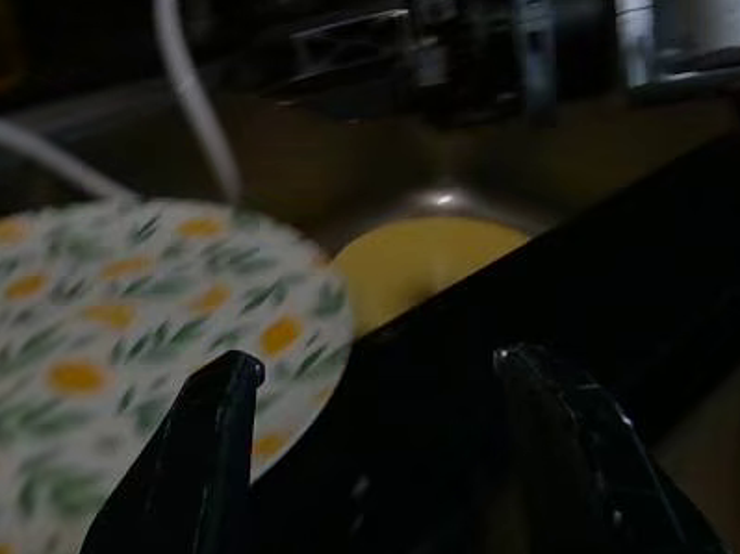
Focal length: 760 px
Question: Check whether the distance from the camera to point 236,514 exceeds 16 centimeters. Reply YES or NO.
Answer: NO

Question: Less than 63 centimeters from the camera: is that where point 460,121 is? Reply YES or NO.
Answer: YES

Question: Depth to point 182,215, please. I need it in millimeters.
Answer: about 311 millimeters

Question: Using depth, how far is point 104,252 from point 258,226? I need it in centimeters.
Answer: about 6.3 centimeters

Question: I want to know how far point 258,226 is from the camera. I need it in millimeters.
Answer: about 298 millimeters

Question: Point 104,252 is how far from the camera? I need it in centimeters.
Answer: about 29.6 centimeters

